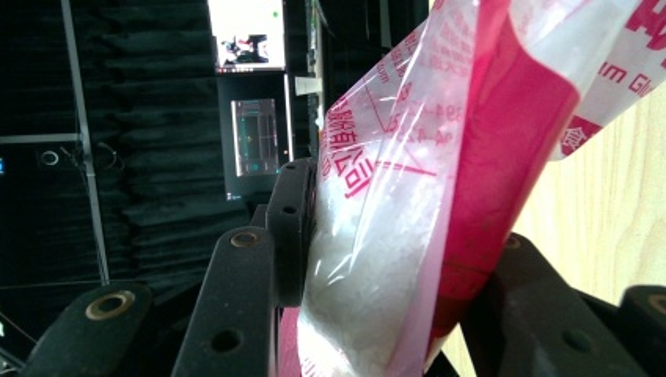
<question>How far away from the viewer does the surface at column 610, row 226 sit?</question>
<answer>It's 0.24 meters away.</answer>
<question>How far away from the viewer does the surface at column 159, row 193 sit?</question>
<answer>It's 1.95 meters away.</answer>
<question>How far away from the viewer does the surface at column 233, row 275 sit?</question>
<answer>It's 0.06 meters away.</answer>
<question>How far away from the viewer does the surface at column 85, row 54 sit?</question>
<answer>It's 1.82 meters away.</answer>
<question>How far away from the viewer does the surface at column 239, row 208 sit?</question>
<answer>It's 1.98 meters away.</answer>
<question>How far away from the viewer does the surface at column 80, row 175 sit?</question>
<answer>It's 1.89 meters away.</answer>
